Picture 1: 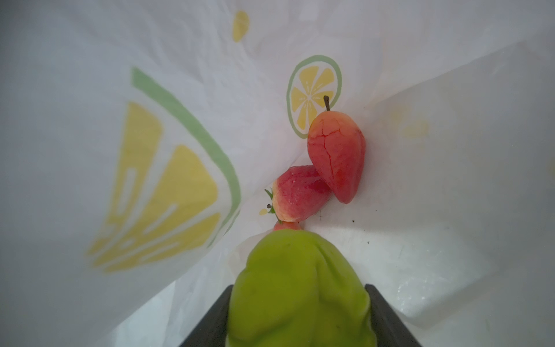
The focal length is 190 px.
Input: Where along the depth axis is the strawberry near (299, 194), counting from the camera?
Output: 16.5 cm.
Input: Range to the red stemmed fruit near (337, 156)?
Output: 13.5 cm.
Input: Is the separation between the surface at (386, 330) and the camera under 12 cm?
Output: Yes.
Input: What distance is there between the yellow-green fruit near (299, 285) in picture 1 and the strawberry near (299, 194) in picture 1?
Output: 9.4 cm.
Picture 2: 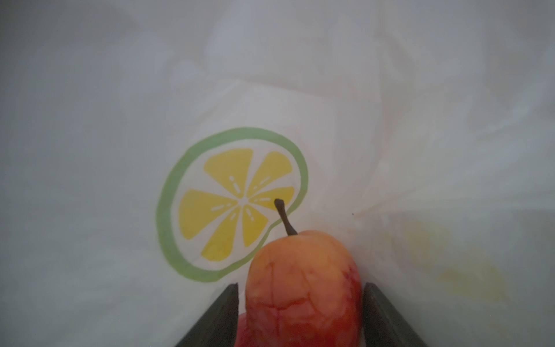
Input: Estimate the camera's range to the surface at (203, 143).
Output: 18.1 cm.
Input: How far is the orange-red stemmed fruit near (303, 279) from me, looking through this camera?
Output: 7.5 cm.
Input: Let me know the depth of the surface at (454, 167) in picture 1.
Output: 12.1 cm.
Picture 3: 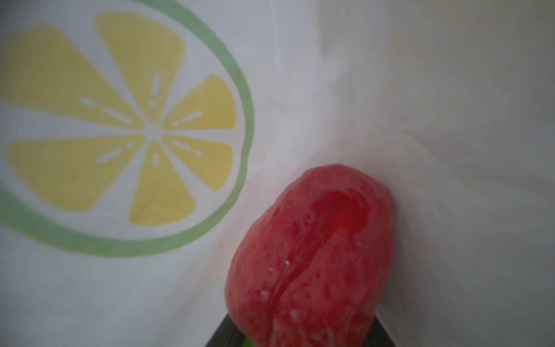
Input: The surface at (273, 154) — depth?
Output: 10.4 cm.
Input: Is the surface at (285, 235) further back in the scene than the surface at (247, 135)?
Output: No.
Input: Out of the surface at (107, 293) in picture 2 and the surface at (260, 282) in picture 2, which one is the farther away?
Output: The surface at (107, 293) in picture 2.
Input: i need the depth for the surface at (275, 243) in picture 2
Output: 8.7 cm.
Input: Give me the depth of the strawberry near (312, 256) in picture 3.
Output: 6.1 cm.
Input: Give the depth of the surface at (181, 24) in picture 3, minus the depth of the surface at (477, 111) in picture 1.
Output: -3.3 cm.
